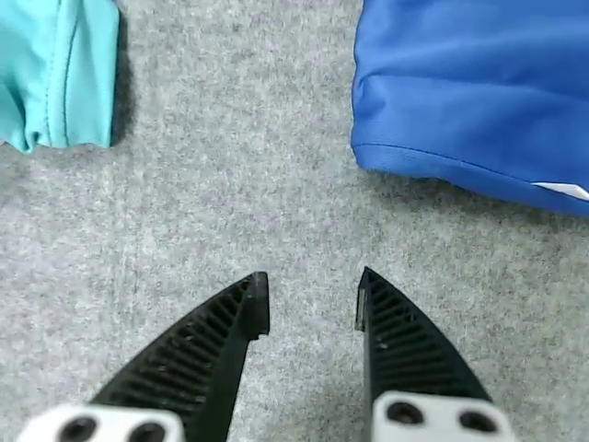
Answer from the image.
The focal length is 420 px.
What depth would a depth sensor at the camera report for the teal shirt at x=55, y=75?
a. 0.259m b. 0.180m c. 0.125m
b

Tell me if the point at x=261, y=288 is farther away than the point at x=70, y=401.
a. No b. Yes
a

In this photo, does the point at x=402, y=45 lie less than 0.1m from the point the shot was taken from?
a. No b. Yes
a

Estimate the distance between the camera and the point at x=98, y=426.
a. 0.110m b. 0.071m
b

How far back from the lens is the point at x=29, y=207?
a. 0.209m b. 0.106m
a

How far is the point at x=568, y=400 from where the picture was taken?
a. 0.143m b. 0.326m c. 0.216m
c

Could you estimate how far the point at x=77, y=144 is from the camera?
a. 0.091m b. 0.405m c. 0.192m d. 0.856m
c

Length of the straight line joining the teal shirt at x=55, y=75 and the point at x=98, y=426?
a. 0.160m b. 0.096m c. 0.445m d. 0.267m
a

